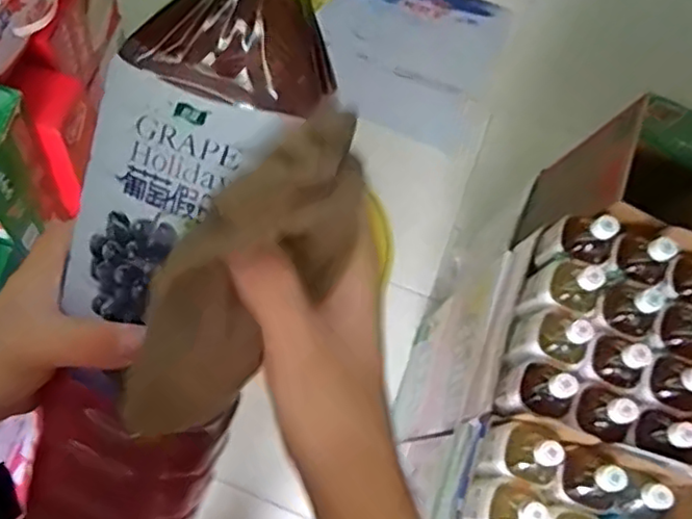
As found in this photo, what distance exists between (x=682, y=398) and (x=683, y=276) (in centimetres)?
18.4

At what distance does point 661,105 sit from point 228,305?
1129mm

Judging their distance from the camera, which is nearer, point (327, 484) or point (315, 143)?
point (315, 143)

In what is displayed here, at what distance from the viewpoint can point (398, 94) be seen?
6.071ft

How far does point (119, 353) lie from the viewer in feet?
0.76

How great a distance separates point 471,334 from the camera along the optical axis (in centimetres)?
126.4

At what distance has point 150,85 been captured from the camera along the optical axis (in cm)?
20.9

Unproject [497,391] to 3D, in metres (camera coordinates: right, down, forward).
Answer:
(0.207, 0.195, 1.003)

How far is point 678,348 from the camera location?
3.443 feet

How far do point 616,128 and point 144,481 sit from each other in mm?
1107

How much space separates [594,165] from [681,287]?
9.48 inches

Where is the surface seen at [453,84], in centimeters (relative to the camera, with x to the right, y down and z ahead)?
(26.2, -46.6, 188.2)

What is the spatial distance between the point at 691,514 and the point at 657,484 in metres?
0.05

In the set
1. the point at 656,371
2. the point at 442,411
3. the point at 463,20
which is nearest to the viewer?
the point at 656,371

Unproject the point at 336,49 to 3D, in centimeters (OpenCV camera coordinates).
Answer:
(-4.5, -55.9, 180.3)

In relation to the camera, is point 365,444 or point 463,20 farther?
point 463,20

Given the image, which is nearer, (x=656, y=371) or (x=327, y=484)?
(x=327, y=484)

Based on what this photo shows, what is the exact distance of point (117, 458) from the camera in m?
0.26

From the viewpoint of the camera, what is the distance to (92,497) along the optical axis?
0.877 feet

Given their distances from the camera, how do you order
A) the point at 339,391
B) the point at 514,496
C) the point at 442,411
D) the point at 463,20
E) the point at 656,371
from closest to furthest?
the point at 339,391 < the point at 514,496 < the point at 656,371 < the point at 442,411 < the point at 463,20

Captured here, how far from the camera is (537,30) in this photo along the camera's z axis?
81.24 inches

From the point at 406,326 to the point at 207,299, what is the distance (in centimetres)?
149.2

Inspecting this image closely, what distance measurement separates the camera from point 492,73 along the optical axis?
75.42 inches
